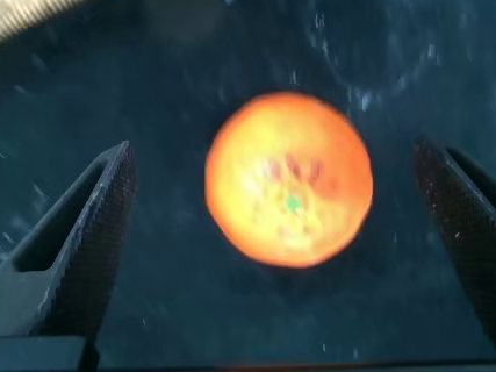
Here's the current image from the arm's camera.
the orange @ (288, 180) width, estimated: 0.067 m
